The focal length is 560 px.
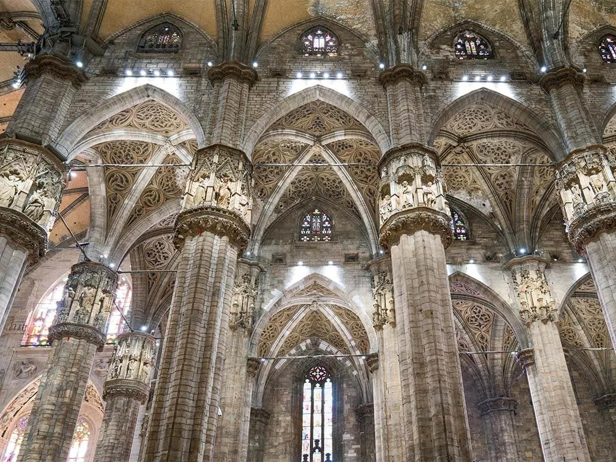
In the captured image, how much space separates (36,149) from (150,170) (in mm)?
5799

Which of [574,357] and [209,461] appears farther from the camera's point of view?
[574,357]

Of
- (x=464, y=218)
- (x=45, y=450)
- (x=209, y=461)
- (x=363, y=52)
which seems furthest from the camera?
(x=464, y=218)

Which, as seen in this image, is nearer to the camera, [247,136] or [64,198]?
[247,136]

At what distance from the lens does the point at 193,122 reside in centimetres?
1515

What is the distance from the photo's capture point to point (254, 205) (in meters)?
20.5

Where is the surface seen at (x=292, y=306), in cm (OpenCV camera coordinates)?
(-63, 317, 2363)

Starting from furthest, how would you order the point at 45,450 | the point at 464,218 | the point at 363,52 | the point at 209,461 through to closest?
the point at 464,218
the point at 363,52
the point at 45,450
the point at 209,461

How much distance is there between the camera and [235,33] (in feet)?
53.8

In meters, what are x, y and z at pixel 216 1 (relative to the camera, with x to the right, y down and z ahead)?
(-2.74, -6.89, 16.92)

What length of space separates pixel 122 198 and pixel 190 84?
529cm

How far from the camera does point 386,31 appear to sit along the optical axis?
1680 centimetres

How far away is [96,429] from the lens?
25.1 metres

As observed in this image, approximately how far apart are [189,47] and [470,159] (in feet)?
33.1

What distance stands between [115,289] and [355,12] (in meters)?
11.9

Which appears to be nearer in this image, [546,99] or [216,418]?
[216,418]

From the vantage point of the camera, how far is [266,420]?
24210 mm

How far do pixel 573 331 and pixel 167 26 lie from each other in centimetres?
1994

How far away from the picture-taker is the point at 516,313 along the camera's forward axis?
61.9ft

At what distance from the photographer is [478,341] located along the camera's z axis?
24.0 metres

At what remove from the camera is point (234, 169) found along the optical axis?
1356cm

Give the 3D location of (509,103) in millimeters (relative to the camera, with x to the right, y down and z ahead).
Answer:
(5797, -3662, 16104)

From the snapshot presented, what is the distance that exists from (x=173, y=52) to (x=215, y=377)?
10.4 meters
